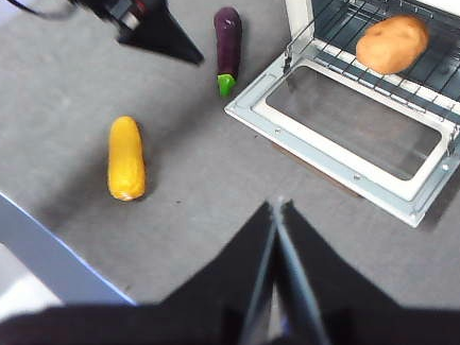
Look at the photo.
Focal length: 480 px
Q: Does a 0.03 metres opening suffice to grasp the yellow corn cob located at column 124, row 177 across its width? Write 1 for yes and 0 for no.
A: 0
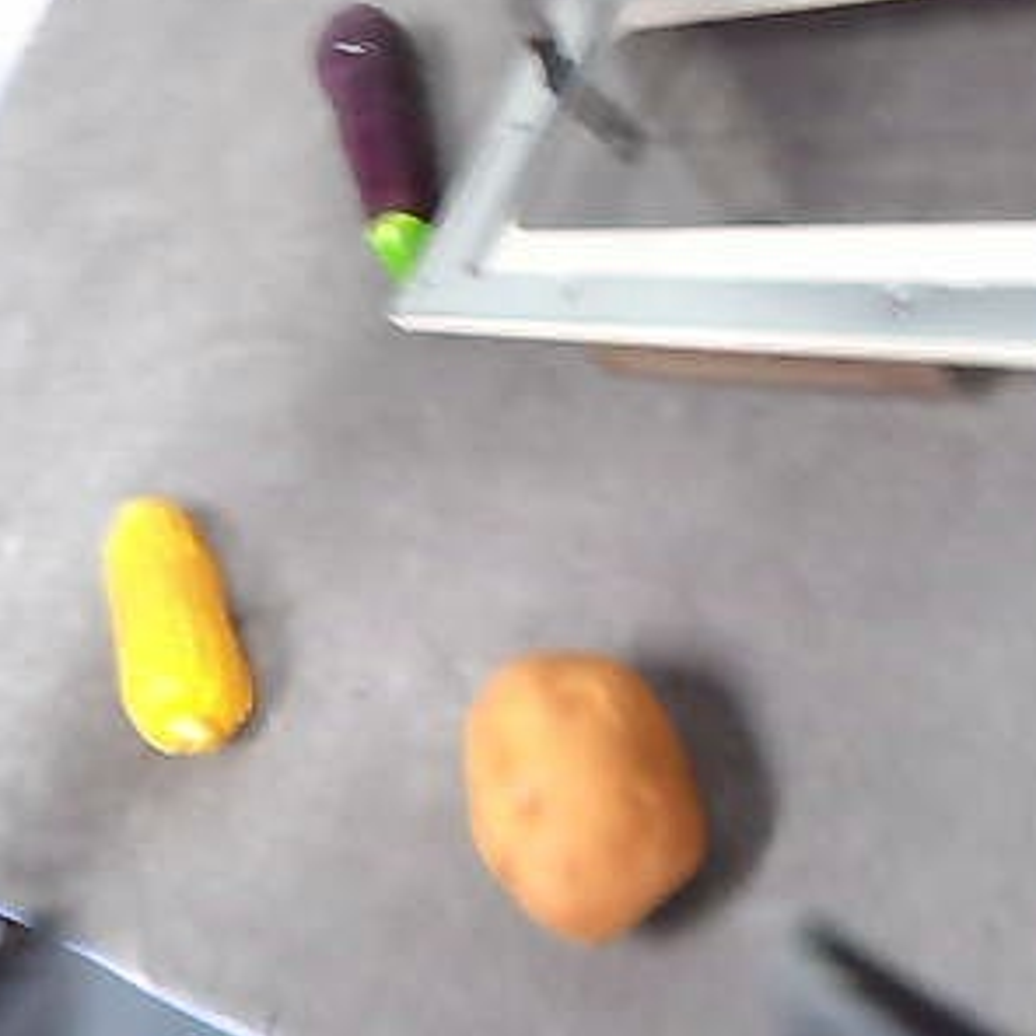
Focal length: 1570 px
Q: Does a 0.04 metres opening suffice to grasp the potato located at column 575, row 768 across its width? Write 1 for yes and 0 for no.
A: 0
